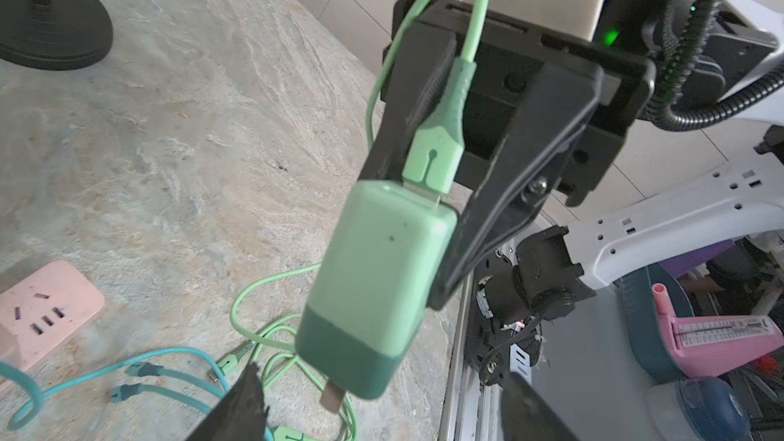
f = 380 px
If the green plug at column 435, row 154 had been mistakenly moved to exactly where the pink power strip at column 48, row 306 is, which way would it need to go back in the image, right or left?
right
Suppose a camera move to centre the pink power strip is too large. Which side of centre will the pink power strip end up on, left or right?
right
If a grayscale depth render shows close things white and distant things black, which would be blacker, the pink power strip or the green plug?
the pink power strip
